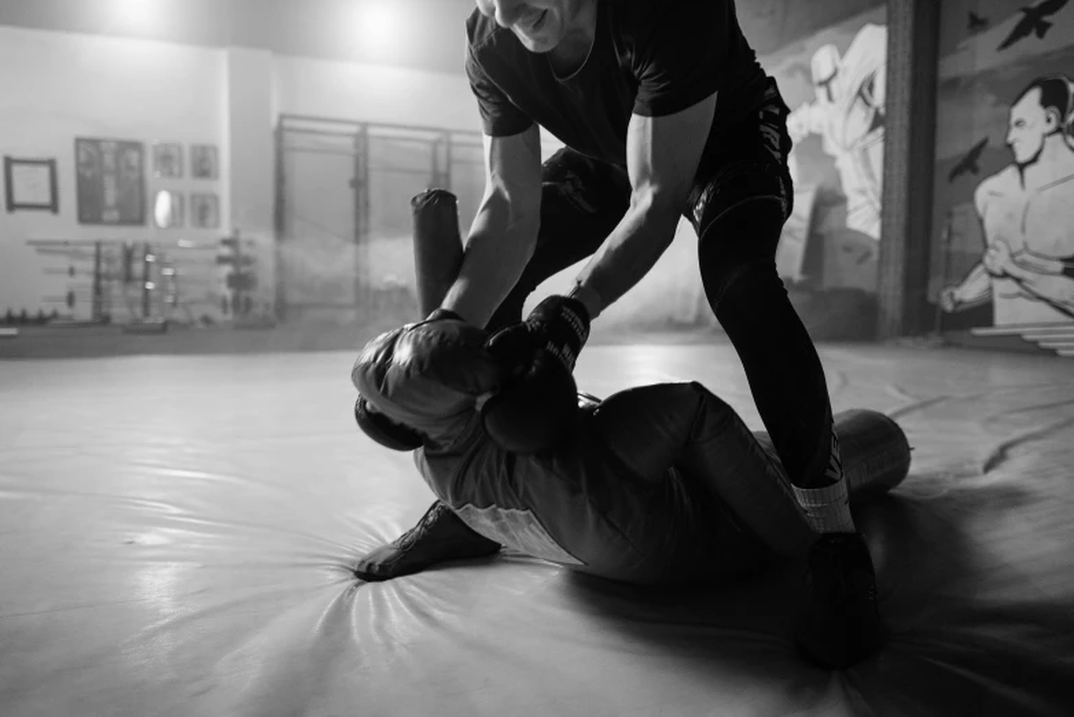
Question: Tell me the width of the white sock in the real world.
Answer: 0.10 m.

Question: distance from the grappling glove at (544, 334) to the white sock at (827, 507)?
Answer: 0.62 m.

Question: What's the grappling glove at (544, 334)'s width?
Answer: 0.11 m.

